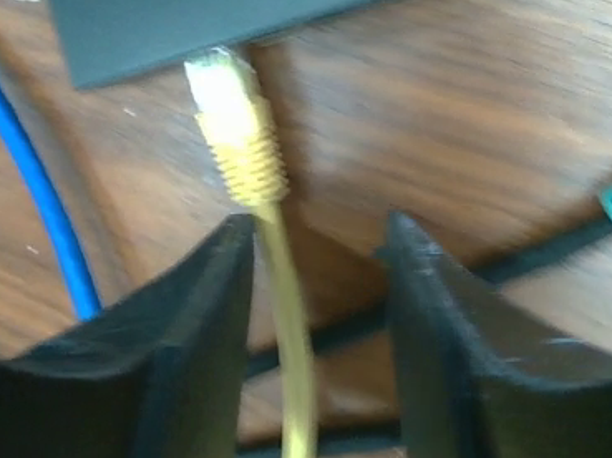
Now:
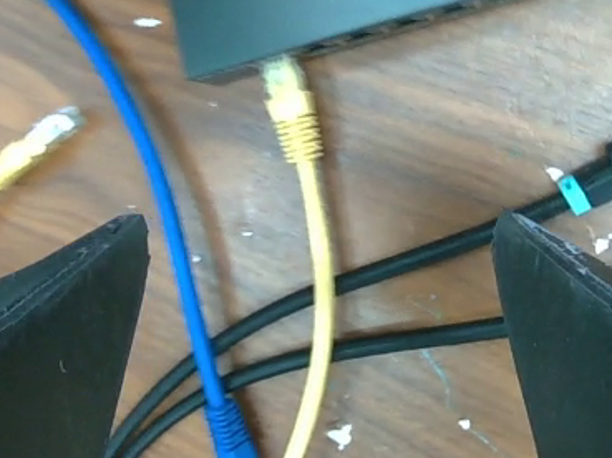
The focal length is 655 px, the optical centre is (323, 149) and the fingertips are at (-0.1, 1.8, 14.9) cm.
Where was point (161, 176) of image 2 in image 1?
[60, 211]
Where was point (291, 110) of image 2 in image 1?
[234, 132]
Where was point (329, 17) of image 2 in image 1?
out of view
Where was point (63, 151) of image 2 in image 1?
out of view
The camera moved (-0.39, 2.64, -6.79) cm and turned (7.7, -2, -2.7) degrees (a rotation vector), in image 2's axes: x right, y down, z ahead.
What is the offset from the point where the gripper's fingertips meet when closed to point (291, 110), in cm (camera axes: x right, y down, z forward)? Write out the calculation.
Same point in image 1: (234, 132)
Lens distortion: small
Without the rotation = (234, 132) rotated by (-7.7, 2, 2.7) degrees = (256, 217)
Parallax in y = 217 - 110 = 107 px
Pixels from centre = 217 - 149 = 68 px
Depth = (focal length · move down - pixels from centre · move ahead) / parallax = (655 · 2.64 - 68 · (-6.79)) / 107 = (1729.2 - (-461.72)) / 107 = 2190.92 / 107 = 20.5 cm
Right of the camera = (x - centre x) · depth / focal length = (291 - 323) · 20.5 / 655 = -1.0 cm
Down from the camera = (y - centre y) · depth / focal length = (110 - 149) · 20.5 / 655 = -1.2 cm
Offset = (right, down, depth) - fingertips = (-1.0, -1.2, 20.5) - (-0.1, 1.8, 14.9) = (-0.9, -3.0, 5.6) cm
Between the fingers? no
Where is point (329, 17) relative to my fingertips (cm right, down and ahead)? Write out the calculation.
Same point in image 1: out of view, so can't triangulate
Depth by eye ≈ 19.6 cm
Right of the camera = (x - centre x) · depth / focal length = (329 - 323) · 19.6 / 655 = 0.2 cm
Down from the camera = (y - centre y) · depth / focal length = (17 - 149) · 19.6 / 655 = -3.9 cm
Offset = (right, down, depth) - fingertips = (0.2, -3.9, 19.6) - (-0.1, 1.8, 14.9) = (0.3, -5.7, 4.7) cm
Between the fingers? no
